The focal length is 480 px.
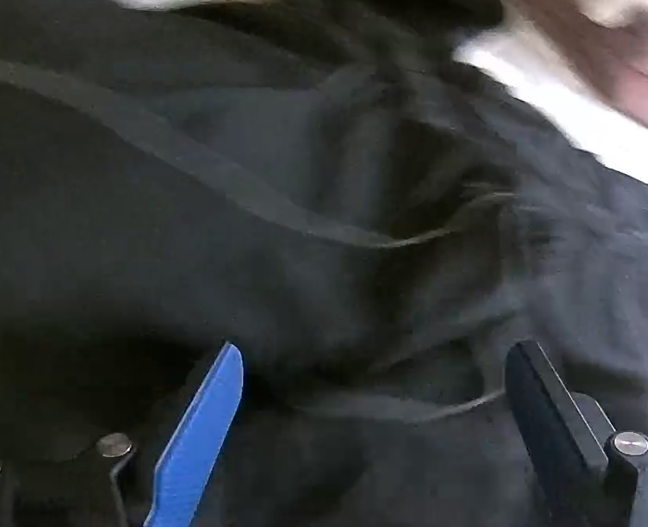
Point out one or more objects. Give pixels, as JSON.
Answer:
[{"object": "folded sleeve", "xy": [154, 186]}]

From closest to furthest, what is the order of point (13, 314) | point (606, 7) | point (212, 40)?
point (13, 314) → point (212, 40) → point (606, 7)

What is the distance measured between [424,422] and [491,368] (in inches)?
2.30

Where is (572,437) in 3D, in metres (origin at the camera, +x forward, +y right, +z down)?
(0.076, 0.044, 0.033)

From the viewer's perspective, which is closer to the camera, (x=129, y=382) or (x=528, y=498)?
(x=129, y=382)

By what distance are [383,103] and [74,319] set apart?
259mm

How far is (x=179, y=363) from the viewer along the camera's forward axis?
0.160 meters

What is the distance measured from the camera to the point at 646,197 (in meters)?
0.454

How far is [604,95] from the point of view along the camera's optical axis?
749mm

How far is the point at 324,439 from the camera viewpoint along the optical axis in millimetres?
175

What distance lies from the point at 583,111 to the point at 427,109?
441 millimetres

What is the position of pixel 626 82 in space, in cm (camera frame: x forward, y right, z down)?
(71.8, 56.2, -33.4)

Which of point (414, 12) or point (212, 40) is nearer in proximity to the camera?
point (212, 40)

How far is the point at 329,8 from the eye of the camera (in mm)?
364

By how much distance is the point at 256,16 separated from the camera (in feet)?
1.041

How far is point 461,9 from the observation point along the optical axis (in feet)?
1.441

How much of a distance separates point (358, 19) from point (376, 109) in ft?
0.379

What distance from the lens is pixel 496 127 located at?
1.273 ft
